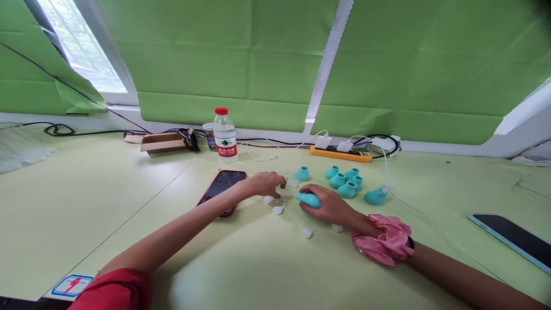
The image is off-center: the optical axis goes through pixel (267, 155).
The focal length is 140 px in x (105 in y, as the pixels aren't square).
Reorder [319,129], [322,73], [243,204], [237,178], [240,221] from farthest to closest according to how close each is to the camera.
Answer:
[319,129] > [322,73] > [237,178] > [243,204] > [240,221]

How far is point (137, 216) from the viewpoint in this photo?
0.903 feet

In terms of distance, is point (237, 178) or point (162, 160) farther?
point (162, 160)

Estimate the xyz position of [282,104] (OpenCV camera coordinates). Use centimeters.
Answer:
(5.7, -26.2, 53.1)

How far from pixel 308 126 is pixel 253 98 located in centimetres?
26.6

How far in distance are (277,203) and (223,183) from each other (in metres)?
0.154

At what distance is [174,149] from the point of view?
0.523m

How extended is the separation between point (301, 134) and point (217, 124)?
1.183 ft

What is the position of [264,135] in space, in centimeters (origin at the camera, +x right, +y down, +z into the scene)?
(-1.3, -11.9, 59.5)

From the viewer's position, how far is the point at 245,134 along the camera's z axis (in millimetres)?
588

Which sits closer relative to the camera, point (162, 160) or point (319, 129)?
point (162, 160)

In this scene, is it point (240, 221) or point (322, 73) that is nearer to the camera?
point (240, 221)

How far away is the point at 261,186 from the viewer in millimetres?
254

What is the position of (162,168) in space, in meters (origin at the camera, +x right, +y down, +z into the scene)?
(-0.331, 0.053, 0.428)

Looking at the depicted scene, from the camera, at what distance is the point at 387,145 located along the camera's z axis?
0.530 meters

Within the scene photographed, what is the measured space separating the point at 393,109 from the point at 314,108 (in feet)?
0.888

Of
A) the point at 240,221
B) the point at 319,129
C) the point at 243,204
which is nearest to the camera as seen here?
the point at 240,221

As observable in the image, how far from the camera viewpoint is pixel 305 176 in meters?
0.385

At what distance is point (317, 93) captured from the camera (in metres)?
0.500

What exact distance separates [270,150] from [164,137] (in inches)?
17.14

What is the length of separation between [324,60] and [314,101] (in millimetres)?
157

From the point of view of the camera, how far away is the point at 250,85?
492 mm

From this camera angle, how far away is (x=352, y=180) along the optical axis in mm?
365
